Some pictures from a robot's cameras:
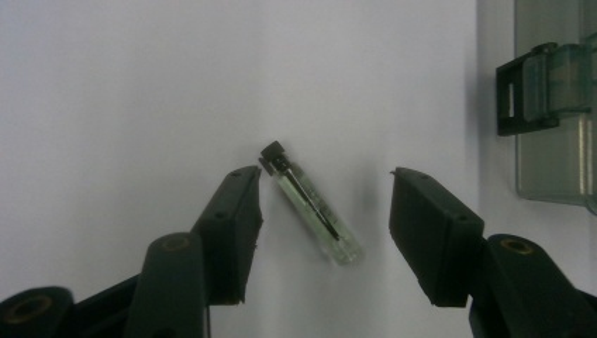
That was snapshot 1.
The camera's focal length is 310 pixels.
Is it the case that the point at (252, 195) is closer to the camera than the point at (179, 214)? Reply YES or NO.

YES

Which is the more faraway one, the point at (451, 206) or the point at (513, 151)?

point at (513, 151)

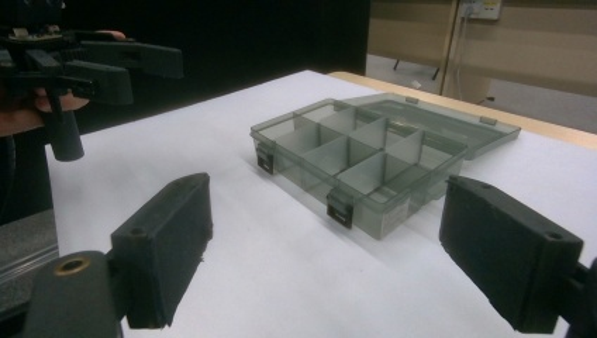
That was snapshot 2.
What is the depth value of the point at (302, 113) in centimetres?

40.0

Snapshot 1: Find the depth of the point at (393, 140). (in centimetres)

12.2

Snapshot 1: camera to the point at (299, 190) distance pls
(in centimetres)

11.3

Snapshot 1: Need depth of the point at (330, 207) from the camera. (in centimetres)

12.0

